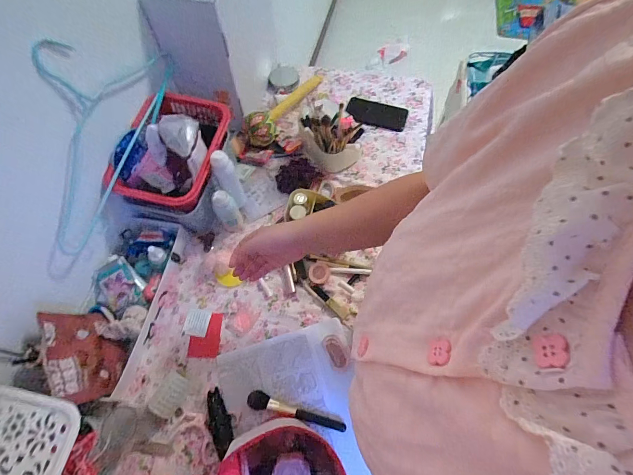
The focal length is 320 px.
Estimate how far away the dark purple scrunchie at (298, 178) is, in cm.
74.6
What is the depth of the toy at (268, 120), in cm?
83.0
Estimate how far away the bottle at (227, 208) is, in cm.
65.8
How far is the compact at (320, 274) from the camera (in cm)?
65.1
